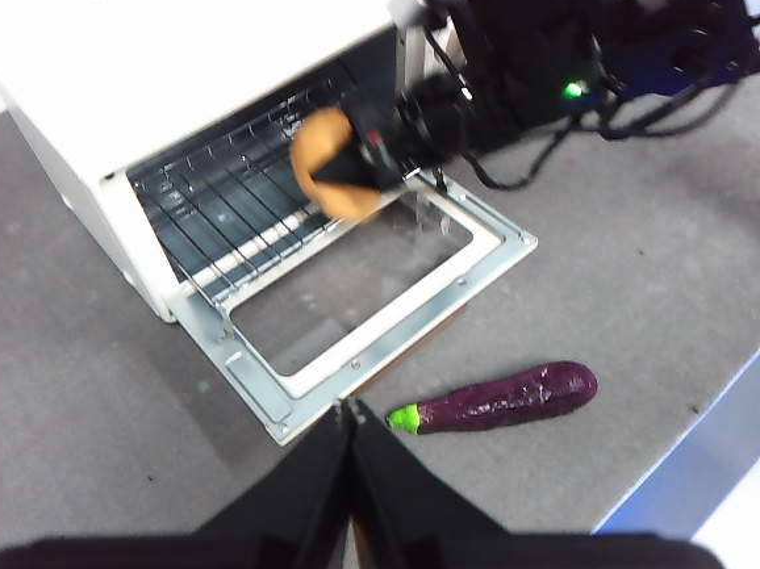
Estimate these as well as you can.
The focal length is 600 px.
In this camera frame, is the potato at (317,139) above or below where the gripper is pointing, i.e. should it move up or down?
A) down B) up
B
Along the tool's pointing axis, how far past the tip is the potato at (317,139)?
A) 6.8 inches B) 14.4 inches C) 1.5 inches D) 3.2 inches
B
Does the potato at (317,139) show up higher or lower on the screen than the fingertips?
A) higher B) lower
A
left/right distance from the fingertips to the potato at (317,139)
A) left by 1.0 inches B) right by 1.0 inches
A
